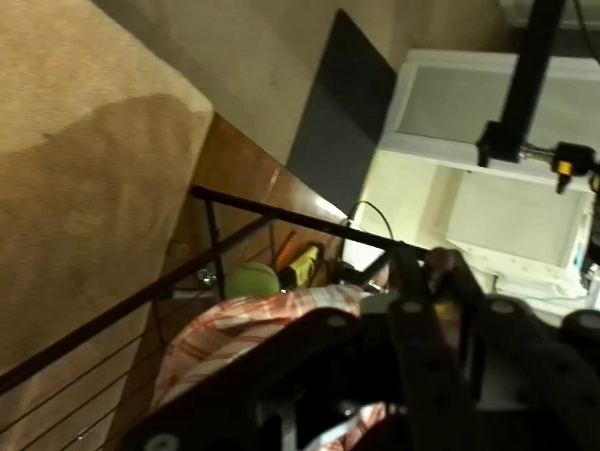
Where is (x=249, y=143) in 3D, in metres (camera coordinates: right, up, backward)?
(-0.079, 0.128, -0.837)

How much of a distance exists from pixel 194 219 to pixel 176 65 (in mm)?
968

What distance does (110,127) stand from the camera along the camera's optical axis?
621 mm

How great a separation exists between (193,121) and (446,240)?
3.344 meters

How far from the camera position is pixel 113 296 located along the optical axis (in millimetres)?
678

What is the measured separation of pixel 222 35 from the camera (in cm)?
170.3

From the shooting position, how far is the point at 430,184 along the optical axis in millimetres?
3831

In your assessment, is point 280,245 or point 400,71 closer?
point 280,245

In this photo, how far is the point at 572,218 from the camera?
340.3 centimetres

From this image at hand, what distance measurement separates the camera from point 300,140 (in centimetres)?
222.8

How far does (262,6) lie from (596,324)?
187.0 cm

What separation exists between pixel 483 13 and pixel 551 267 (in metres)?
1.709

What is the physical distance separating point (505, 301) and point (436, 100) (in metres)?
2.929

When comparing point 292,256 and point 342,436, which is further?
point 292,256

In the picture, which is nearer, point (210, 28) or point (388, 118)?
point (210, 28)

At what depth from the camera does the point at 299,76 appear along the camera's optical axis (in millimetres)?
2065

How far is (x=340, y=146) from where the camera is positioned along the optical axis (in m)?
2.498

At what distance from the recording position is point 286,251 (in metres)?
0.981

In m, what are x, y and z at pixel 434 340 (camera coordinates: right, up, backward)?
(0.028, -0.024, -0.109)

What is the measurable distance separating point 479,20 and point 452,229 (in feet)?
4.621

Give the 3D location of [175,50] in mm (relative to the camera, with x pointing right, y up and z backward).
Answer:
(-359, 507, -1573)

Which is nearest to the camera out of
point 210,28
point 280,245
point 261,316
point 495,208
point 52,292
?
point 261,316

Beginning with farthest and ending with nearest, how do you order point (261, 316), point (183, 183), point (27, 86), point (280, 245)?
point (280, 245) → point (183, 183) → point (27, 86) → point (261, 316)
